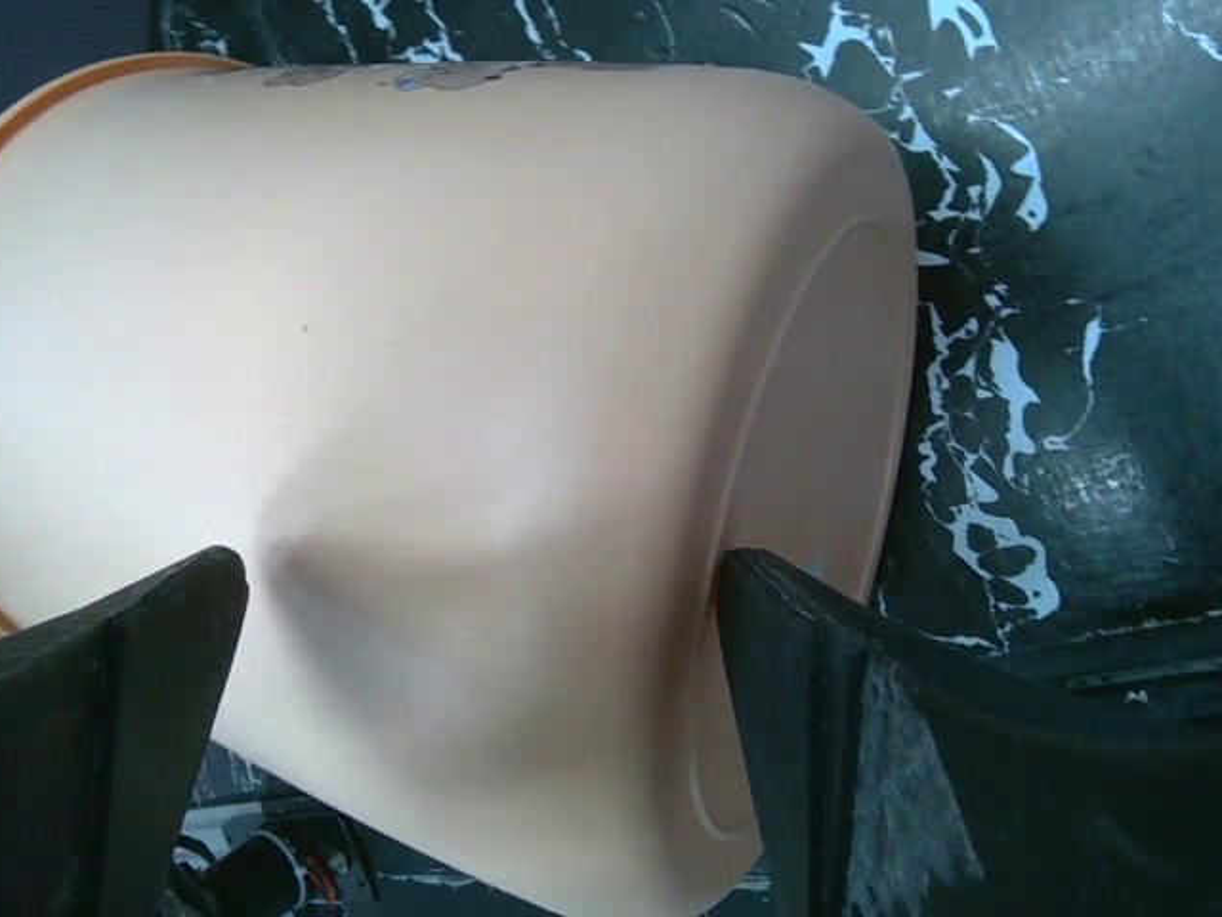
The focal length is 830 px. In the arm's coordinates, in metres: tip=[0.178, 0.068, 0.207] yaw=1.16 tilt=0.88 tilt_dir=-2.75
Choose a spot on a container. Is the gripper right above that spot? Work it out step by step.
Container: pixel (438, 344)
Spot straight below the gripper: (476, 562)
Offset right in the image ≈ -0.017 m
Offset up in the image ≈ 0.036 m
Image right, in the arm's axes = (cos(yaw), sin(yaw)) = (cos(1.16), sin(1.16)) = (0.399, 0.917)
Image up, in the arm's axes = (-sin(yaw), cos(yaw)) = (-0.917, 0.399)
Move = offset right × image right + offset up × image up = -0.017 × (0.399, 0.917) + 0.036 × (-0.917, 0.399) = (-0.040, -0.001) m
Goal = tip + move = (0.178, 0.068) + (-0.040, -0.001) = (0.138, 0.067) m
Distance to move = √((-0.040)² + (-0.001)²) = 0.040 m
Lined up (within 0.02 m)? 0.040 ≥ 0.02, so no
